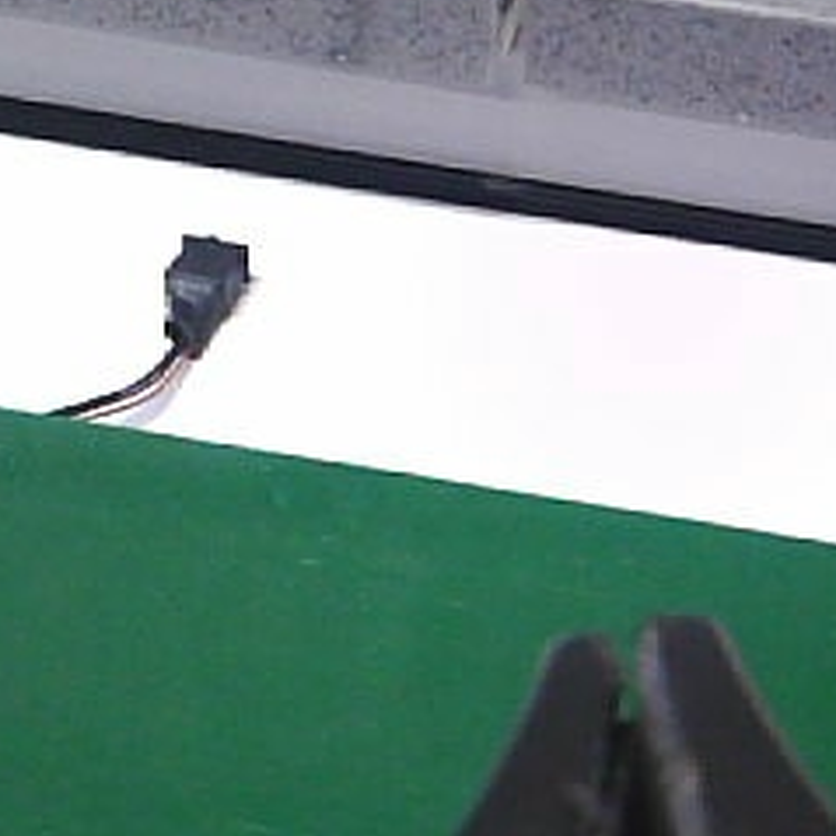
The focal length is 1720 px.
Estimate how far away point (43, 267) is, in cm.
53.2
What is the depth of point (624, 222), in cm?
56.2
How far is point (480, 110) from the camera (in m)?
0.542
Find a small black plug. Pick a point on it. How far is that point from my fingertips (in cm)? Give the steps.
Where the fingertips would meet: at (662, 768), depth ≈ 11.7 cm
Small black plug: at (204, 281), depth ≈ 51.3 cm
Ahead = object depth − fingertip depth = 51.3 − 11.7 = 39.6 cm
Right of the fingertips ≈ -12.6 cm
Down from the fingertips ≈ -3.6 cm
Distance = √(ahead² + right² + down²) = √(39.6² + (-12.6)² + (-3.6)²) = 41.7 cm
